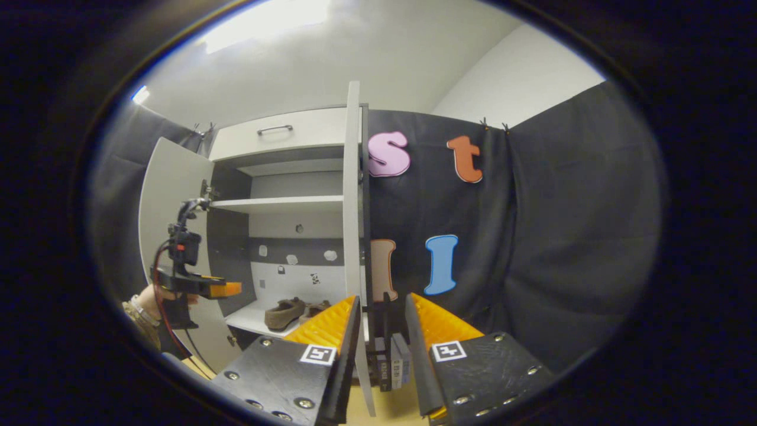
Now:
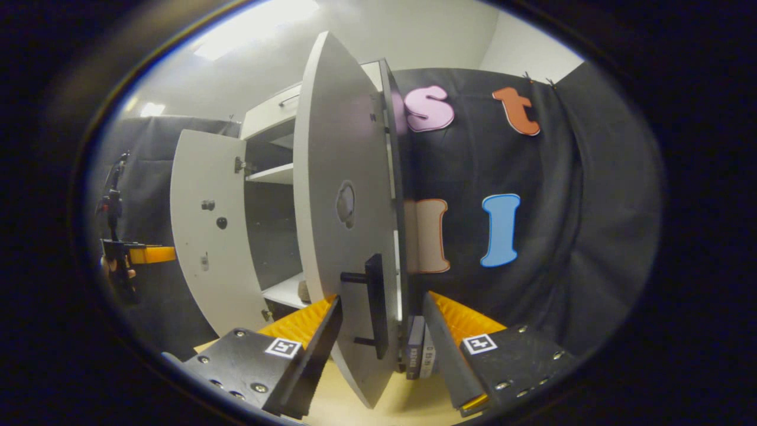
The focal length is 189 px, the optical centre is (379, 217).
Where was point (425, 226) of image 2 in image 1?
[376, 262]
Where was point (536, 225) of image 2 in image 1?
[473, 258]
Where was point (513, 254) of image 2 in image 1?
[452, 283]
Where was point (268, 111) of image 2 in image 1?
[245, 136]
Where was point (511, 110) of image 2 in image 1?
[460, 159]
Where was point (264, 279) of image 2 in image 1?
[225, 306]
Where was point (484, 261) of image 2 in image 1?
[427, 290]
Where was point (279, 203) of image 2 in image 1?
[234, 233]
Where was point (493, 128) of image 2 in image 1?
[441, 175]
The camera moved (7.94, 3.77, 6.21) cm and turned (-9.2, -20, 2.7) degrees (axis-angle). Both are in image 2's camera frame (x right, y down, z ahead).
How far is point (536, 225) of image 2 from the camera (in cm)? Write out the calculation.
Same point in image 1: (473, 258)
Lens distortion: too large to triangulate
Depth by eye ≈ 48.3 cm
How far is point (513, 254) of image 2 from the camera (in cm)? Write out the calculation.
Same point in image 1: (452, 283)
Lens distortion: too large to triangulate
Depth by eye ≈ 51.8 cm
